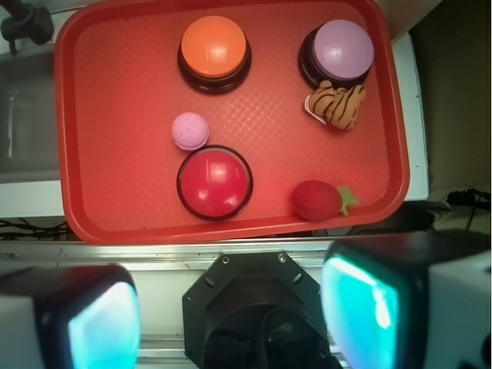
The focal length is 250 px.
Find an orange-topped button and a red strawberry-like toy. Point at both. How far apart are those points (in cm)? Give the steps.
Orange-topped button: at (214, 46), depth ≈ 27.4 cm
Red strawberry-like toy: at (317, 200), depth ≈ 27.9 cm
Offset across the image ≈ 20.4 cm
Depth offset = 27.9 - 27.4 = 0.5 cm
Distance = √(offset across the image² + depth offset²) = √(20.4² + 0.5²) = 20.4 cm
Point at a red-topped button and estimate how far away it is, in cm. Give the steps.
Position in the image: (214, 184)
Edge pixels: (214, 145), (214, 220)
Size in the image = 220 - 145 = 75 px
True size ≈ 8.5 cm
Distance = focal length × true size / size in the image = 250 × 8.5 / 75 = 28.3 cm
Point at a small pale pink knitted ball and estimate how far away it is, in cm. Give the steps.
Position in the image: (190, 129)
Edge pixels: (190, 112), (190, 151)
Size in the image = 151 - 112 = 39 px
True size ≈ 4.2 cm
Distance = focal length × true size / size in the image = 250 × 4.2 / 39 = 26.9 cm
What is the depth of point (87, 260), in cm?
29.8
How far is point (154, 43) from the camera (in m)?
0.313
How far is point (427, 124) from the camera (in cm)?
32.6
